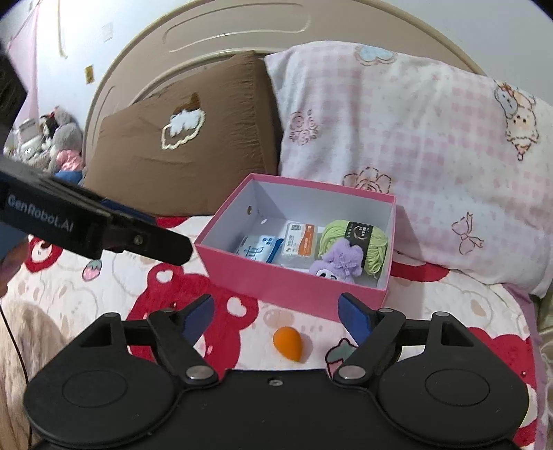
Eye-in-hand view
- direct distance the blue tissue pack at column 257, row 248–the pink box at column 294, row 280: 148 mm.
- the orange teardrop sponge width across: 40 mm.
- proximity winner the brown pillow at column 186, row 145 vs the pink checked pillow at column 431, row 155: The pink checked pillow.
